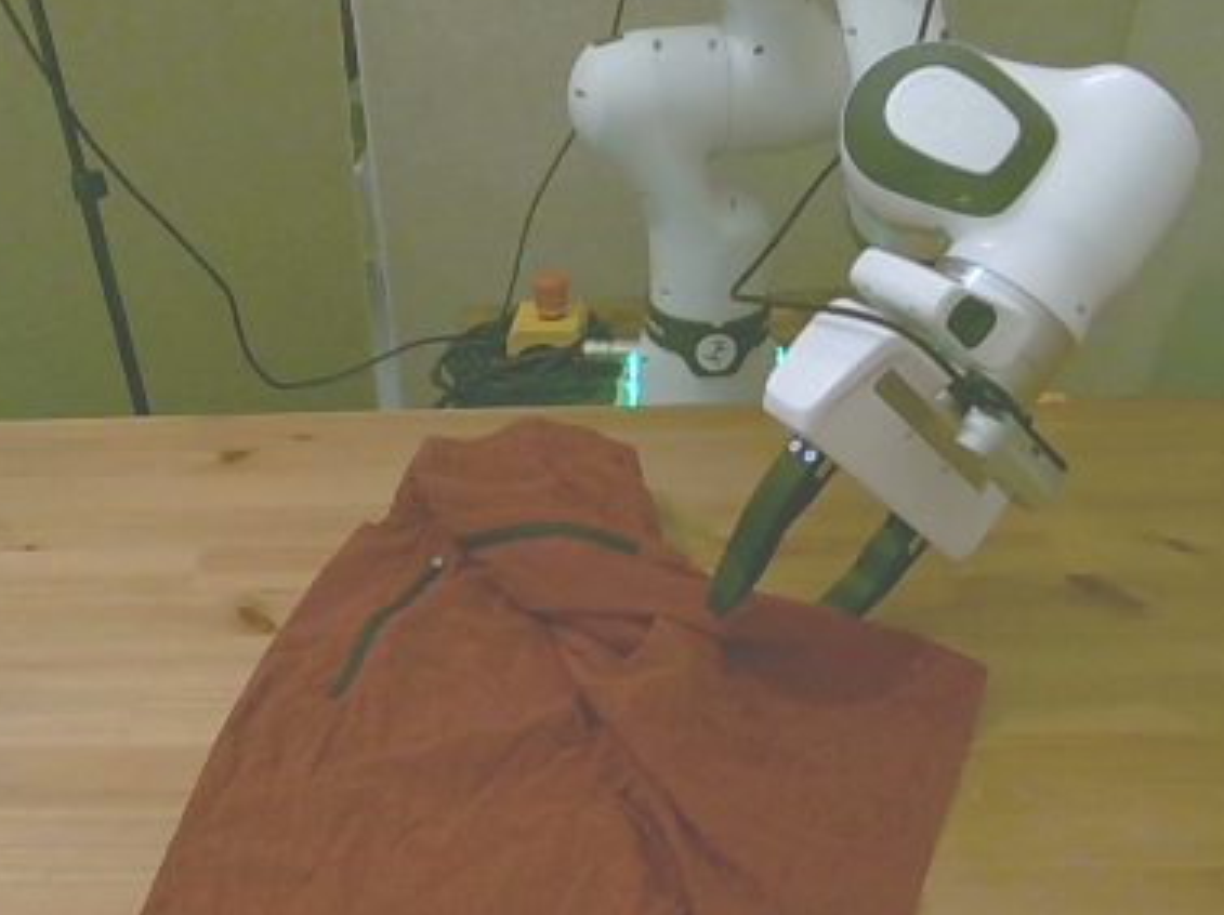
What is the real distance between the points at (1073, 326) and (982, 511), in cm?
12.6
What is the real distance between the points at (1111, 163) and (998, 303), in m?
0.087
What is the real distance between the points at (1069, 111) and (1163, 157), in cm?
5.1
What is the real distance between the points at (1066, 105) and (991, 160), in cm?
5.2
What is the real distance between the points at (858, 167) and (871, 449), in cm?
15.4
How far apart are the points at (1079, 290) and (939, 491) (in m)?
0.127
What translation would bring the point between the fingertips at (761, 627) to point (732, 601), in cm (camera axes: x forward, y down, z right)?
-4.0, -1.8, -2.3
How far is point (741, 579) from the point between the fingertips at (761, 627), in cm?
5.4
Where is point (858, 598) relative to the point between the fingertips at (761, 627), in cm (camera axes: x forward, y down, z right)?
1.4, -1.5, 5.8
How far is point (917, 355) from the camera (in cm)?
62.2
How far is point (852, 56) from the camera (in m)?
0.790
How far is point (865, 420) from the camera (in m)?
0.633
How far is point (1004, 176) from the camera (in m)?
0.633
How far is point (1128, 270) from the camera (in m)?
0.642
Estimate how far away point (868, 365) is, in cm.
60.8
